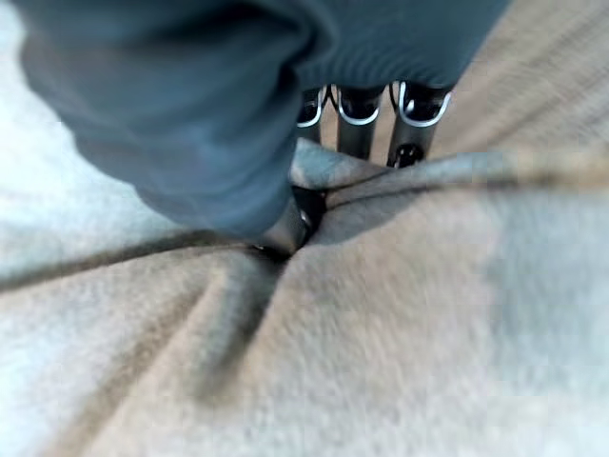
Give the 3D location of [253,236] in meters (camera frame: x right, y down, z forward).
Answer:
(-0.010, -0.002, 0.083)

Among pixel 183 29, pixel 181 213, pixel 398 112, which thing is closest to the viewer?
pixel 183 29

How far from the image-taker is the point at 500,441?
79 mm

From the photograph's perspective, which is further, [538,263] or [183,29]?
[538,263]

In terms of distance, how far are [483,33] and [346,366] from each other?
8.9 centimetres

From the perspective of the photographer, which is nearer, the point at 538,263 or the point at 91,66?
the point at 91,66

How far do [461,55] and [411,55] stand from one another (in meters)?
0.01

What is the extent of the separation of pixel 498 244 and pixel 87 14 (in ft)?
0.37

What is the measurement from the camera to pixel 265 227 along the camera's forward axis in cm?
8.5

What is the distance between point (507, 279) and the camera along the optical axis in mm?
94

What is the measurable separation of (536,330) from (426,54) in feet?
0.26

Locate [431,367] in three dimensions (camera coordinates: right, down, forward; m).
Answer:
(0.041, 0.036, 0.088)

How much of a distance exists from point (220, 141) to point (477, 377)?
91mm

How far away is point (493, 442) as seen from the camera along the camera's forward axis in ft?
0.26

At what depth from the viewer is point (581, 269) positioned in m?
0.09

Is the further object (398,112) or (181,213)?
(398,112)

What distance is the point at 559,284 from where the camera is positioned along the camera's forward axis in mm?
89

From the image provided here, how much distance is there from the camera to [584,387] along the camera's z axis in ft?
0.25

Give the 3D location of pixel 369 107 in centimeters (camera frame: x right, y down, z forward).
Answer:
(2.8, -4.7, 10.6)

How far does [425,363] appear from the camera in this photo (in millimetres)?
89

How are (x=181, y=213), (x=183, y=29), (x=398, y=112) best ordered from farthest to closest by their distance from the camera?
1. (x=398, y=112)
2. (x=181, y=213)
3. (x=183, y=29)

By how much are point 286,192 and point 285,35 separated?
0.132ft

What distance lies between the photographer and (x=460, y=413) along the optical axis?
8.3cm
